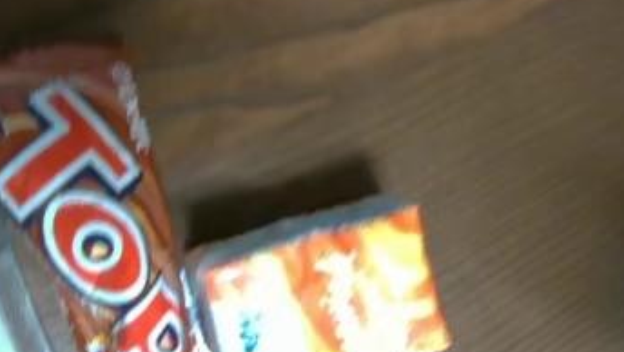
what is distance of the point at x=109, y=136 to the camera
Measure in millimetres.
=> 161 millimetres
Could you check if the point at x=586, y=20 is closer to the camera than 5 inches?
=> no
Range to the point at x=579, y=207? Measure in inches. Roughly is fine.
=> 10 inches
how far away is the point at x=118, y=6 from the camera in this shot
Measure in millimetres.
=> 183 millimetres
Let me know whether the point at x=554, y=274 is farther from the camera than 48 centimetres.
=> no
